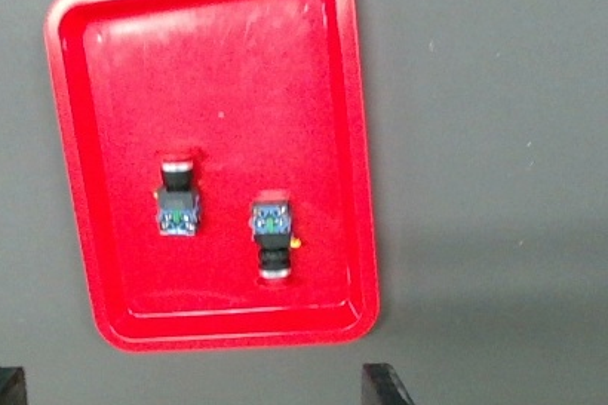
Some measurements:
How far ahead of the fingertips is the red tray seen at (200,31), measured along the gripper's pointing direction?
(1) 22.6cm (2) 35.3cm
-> 2
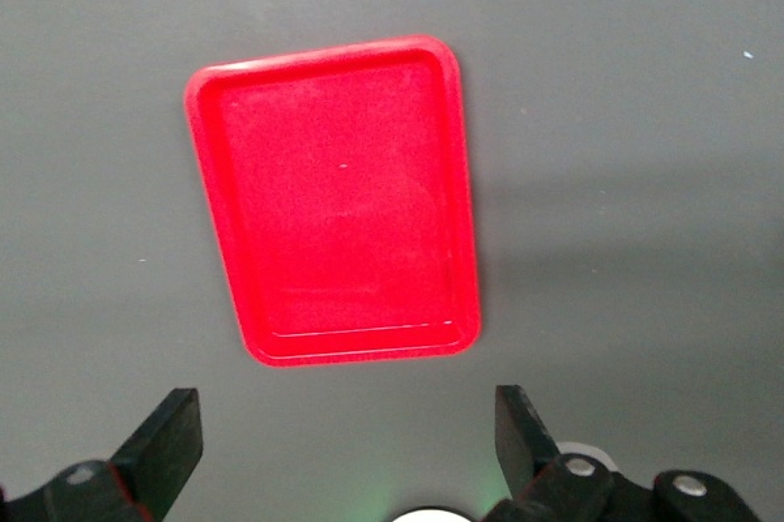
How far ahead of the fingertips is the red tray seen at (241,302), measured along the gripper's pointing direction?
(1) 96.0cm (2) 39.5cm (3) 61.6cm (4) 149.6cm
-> 2
